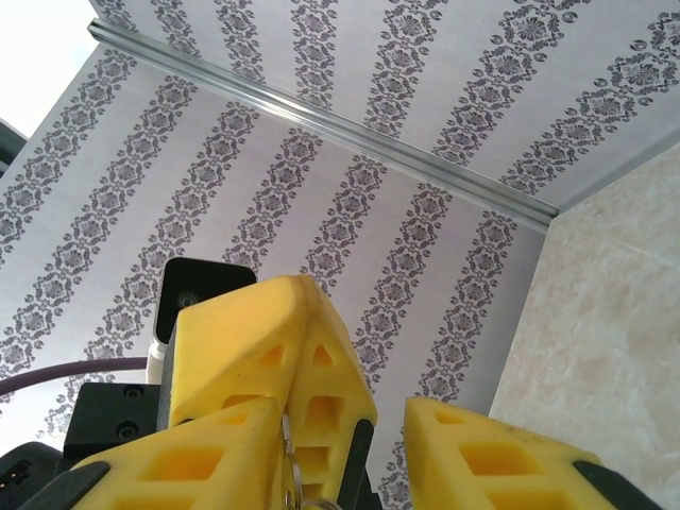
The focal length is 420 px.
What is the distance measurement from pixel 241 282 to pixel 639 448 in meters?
0.360

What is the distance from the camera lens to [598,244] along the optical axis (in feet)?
1.779

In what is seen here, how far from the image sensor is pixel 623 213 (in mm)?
518

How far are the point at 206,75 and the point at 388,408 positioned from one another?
71.4 cm

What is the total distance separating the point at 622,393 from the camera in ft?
1.275

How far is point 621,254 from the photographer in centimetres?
48.4

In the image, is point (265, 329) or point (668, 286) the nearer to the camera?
point (265, 329)

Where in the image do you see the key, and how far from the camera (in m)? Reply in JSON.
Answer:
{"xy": [288, 470], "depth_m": 0.101}

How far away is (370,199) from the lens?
788 millimetres

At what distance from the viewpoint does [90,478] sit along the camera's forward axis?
6.1 cm

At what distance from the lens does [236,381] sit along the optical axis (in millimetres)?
93

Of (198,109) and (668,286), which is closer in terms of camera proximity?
(668,286)

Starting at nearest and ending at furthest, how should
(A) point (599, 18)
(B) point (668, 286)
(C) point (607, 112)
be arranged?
(B) point (668, 286)
(A) point (599, 18)
(C) point (607, 112)

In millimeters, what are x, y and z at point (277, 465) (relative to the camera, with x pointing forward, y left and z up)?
(92, 14, -46)

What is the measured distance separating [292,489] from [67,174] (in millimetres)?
859

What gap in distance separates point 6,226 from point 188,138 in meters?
0.359

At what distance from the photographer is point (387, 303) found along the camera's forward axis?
29.25 inches

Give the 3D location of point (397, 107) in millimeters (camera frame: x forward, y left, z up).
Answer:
(701, -97, 255)
